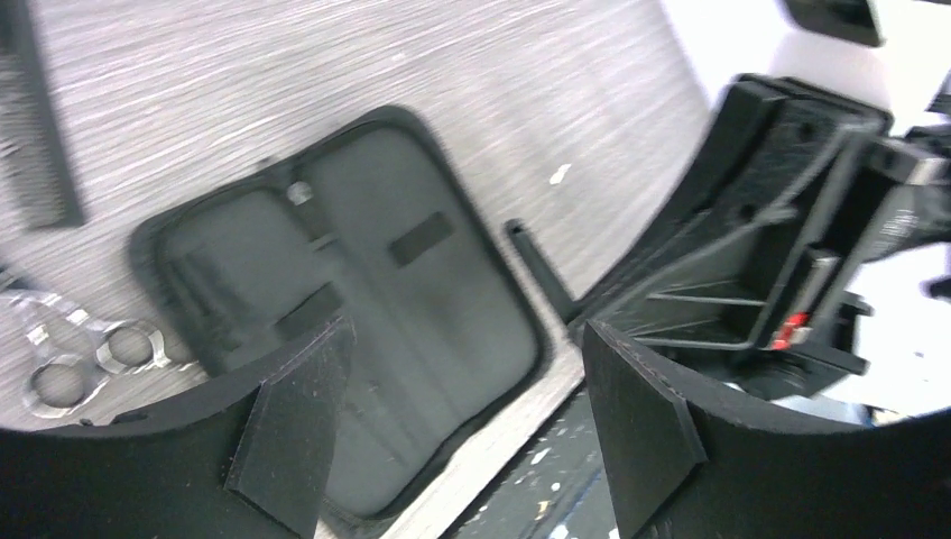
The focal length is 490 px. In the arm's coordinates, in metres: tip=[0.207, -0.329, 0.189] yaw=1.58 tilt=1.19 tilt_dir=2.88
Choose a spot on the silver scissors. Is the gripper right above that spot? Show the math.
Silver scissors: pixel (97, 365)
Going straight down, the gripper lands at: (312, 357)
Gap right in the image ≈ -0.103 m
Gap up in the image ≈ -0.007 m
Image right, in the arm's axes = (cos(yaw), sin(yaw)) = (cos(1.58), sin(1.58)) = (-0.009, 1.000)
Image up, in the arm's axes = (-sin(yaw), cos(yaw)) = (-1.000, -0.009)
Move = gap right × image right + gap up × image up = -0.103 × (-0.009, 1.000) + (-0.007) × (-1.000, -0.009) = (0.008, -0.103) m
New position = tip + move = (0.207, -0.329) + (0.008, -0.103) = (0.215, -0.432) m
Length of the move = √(0.008² + (-0.103)²) = 0.103 m
Lined up (within 0.02 m)? 0.103 ≥ 0.02, so no
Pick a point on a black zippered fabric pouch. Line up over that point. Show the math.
Black zippered fabric pouch: pixel (348, 230)
Going straight down, the gripper lands at: (312, 357)
Gap right in the image ≈ 0.014 m
Gap up in the image ≈ 0.079 m
Image right, in the arm's axes = (cos(yaw), sin(yaw)) = (cos(1.58), sin(1.58)) = (-0.009, 1.000)
Image up, in the arm's axes = (-sin(yaw), cos(yaw)) = (-1.000, -0.009)
Move = gap right × image right + gap up × image up = 0.014 × (-0.009, 1.000) + 0.079 × (-1.000, -0.009) = (-0.079, 0.013) m
New position = tip + move = (0.207, -0.329) + (-0.079, 0.013) = (0.128, -0.316) m
Length of the move = √((-0.079)² + 0.013²) = 0.080 m
Lined up already (within 0.02 m)? 0.080 ≥ 0.02, so no
